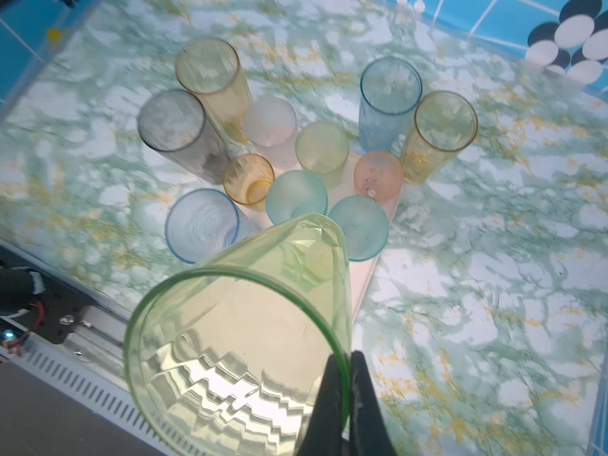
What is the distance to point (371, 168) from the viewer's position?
36.4cm

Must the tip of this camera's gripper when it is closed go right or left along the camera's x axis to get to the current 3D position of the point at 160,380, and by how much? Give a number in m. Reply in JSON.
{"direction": "left", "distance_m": 0.071}

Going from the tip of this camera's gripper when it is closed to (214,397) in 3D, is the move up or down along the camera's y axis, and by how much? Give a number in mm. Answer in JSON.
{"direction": "down", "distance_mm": 24}

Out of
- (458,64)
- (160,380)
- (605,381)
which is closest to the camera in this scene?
(160,380)

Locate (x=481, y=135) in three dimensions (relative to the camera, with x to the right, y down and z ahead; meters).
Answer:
(0.336, -0.164, 0.436)

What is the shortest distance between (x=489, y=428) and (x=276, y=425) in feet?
1.370

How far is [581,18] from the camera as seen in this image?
379mm

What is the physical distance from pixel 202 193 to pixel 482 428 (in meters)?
0.497

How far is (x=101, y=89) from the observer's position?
1.769 feet

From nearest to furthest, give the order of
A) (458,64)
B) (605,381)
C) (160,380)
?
(160,380), (605,381), (458,64)

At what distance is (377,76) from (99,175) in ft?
1.625

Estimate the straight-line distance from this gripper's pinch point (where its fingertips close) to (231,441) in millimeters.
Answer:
61

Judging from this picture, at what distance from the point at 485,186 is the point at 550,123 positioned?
19.0 centimetres

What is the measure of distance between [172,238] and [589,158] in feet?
2.294

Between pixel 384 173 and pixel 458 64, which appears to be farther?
pixel 458 64

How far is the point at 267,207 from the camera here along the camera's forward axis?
1.087ft

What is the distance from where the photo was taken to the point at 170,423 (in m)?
0.115

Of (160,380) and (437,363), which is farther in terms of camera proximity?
(437,363)

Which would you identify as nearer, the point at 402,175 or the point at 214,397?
the point at 214,397

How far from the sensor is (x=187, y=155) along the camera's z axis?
351 millimetres

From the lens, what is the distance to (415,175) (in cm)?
39.9

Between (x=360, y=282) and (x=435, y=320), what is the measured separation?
0.132m

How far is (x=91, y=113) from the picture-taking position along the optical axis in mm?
530

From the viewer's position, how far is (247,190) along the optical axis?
45.3 cm

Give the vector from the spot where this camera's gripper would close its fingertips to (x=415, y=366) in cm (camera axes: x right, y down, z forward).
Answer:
(16.1, 15.2, 28.5)

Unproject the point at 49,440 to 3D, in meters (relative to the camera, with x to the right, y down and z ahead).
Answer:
(-0.350, 0.277, 0.424)

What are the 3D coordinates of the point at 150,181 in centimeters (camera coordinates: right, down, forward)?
(-26.3, -7.7, 49.0)
